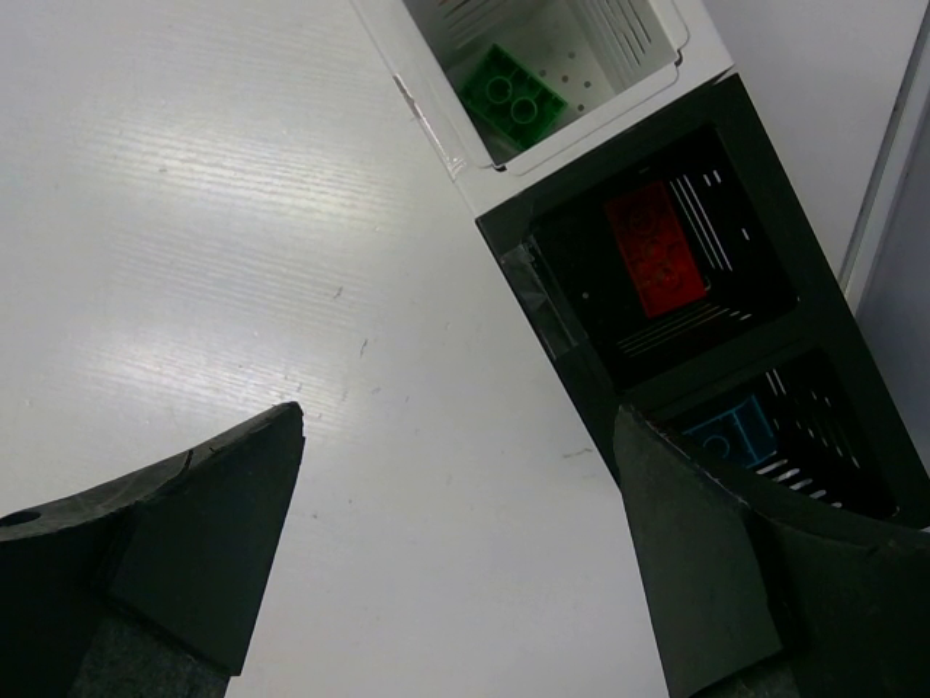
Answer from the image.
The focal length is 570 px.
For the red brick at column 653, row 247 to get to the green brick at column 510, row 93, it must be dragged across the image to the left.
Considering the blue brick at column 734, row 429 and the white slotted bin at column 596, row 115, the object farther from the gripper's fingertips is the blue brick.
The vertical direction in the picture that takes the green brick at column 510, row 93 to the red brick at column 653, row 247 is down.
